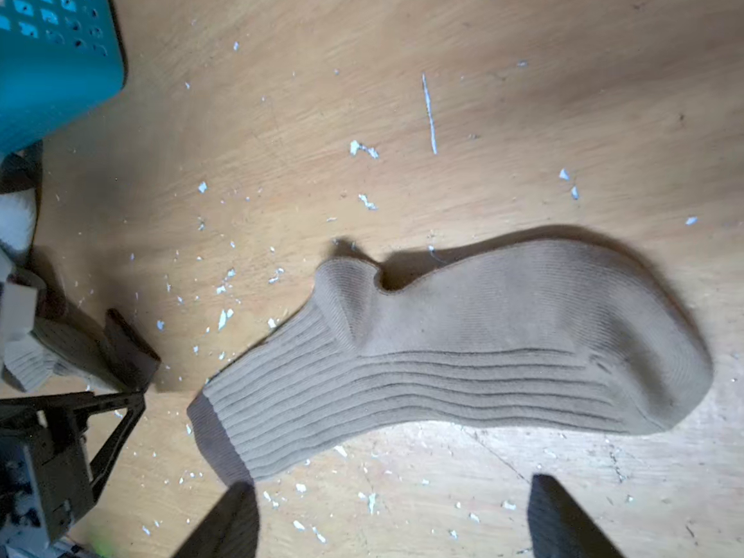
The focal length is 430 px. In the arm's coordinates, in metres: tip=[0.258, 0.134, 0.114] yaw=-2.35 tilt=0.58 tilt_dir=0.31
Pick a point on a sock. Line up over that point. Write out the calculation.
Sock: at (539, 333)
Going straight down, the gripper lands at: (507, 338)
Gap right in the image ≈ 0.013 m
Gap up in the image ≈ 0.004 m
Image right, in the arm's axes = (cos(yaw), sin(yaw)) = (cos(-2.35), sin(-2.35)) = (-0.703, -0.711)
Image up, in the arm's axes = (-sin(yaw), cos(yaw)) = (0.711, -0.703)
Move = gap right × image right + gap up × image up = 0.013 × (-0.703, -0.711) + 0.004 × (0.711, -0.703) = (-0.006, -0.012) m
Target = tip + move = (0.258, 0.134) + (-0.006, -0.012) = (0.252, 0.122) m
Distance to move = √((-0.006)² + (-0.012)²) = 0.013 m
Already lined up (within 0.02 m)? 0.013 < 0.02, so yes
